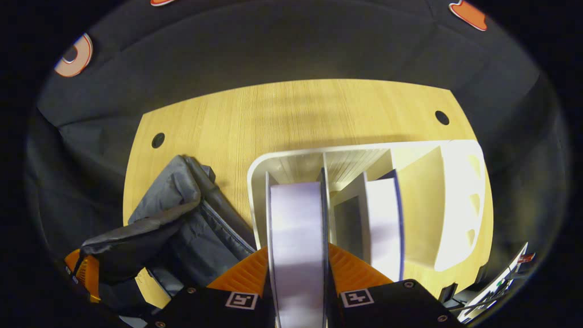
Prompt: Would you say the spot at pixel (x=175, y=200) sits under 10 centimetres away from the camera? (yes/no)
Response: no

